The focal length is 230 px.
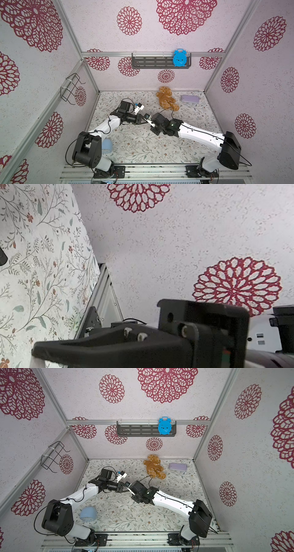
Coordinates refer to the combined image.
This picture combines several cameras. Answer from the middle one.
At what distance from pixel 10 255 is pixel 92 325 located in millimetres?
296

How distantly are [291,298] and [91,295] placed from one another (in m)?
0.610

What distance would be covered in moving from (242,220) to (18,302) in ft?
2.137

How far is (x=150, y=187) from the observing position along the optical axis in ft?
2.360

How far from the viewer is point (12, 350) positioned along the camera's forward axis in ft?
0.953

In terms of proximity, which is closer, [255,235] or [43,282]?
[43,282]

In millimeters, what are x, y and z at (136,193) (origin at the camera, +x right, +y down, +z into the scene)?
(-39, -225, 724)

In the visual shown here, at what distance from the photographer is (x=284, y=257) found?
833 millimetres

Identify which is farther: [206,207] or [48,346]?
[206,207]

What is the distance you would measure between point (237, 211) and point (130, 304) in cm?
41.7

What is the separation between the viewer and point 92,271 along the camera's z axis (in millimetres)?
669

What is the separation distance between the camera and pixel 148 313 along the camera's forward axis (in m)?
0.941

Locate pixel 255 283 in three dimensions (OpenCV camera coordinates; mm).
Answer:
(301, 26, 873)

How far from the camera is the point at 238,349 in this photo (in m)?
0.144

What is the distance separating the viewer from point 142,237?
79.0 cm

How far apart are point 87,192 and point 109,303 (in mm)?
335

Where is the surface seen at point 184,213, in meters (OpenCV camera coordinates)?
(0.093, -0.167, 0.759)

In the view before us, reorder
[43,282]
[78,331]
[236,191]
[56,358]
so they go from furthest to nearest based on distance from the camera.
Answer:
1. [236,191]
2. [78,331]
3. [43,282]
4. [56,358]

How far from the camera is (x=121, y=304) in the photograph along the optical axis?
2.998 feet

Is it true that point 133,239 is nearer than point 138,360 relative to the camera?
No

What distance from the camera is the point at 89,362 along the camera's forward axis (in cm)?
12.5

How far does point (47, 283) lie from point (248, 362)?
1.191ft

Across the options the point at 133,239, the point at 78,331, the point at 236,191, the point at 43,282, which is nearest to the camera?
the point at 43,282
